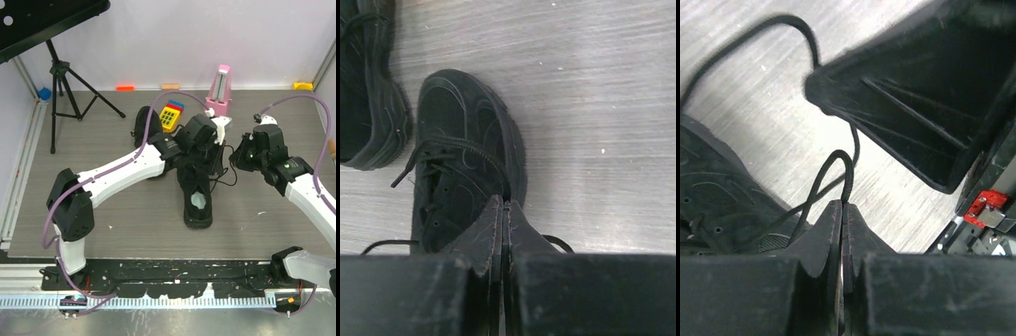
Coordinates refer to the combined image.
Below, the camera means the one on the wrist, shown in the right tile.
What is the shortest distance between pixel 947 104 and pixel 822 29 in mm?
242

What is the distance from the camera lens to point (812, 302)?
49 millimetres

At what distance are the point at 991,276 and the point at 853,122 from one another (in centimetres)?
10.7

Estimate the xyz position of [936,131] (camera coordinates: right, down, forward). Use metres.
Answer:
(0.032, -0.013, 0.108)

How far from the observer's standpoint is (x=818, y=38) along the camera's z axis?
1.001 ft

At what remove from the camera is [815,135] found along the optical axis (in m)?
0.315

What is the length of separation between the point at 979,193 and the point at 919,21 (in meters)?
0.055

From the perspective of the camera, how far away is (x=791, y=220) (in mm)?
243

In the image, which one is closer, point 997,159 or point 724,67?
point 997,159

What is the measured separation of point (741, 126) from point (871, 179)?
0.151m

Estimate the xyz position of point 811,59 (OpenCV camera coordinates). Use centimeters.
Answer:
(-3.7, -11.0, 30.4)

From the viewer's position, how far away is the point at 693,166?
0.703ft

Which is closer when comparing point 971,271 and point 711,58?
point 971,271

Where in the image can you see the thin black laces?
[829, 176]

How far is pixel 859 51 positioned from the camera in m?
0.109

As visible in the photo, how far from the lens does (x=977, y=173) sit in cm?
9.3

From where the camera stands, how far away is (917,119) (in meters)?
0.111

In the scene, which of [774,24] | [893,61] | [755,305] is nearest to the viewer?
[755,305]
